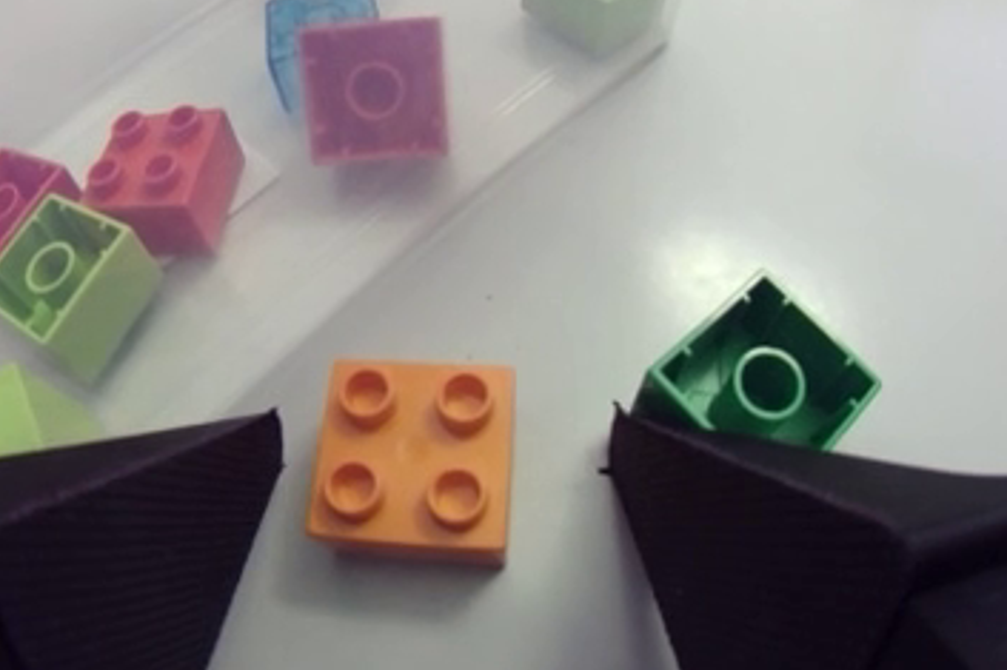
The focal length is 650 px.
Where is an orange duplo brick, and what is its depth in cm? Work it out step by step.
Pixel: (415, 457)
Opposite edges: (318, 450), (508, 467)
Span in pixels = sqrt((508 - 318)^2 + (467 - 450)^2) = 191 px
Real span: about 3.1 cm
Depth = focal length * real span / span in pixels = 650 * 3.1 / 191 = 10.5 cm
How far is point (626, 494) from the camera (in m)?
0.103
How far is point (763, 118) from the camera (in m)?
0.160
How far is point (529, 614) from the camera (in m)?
0.099
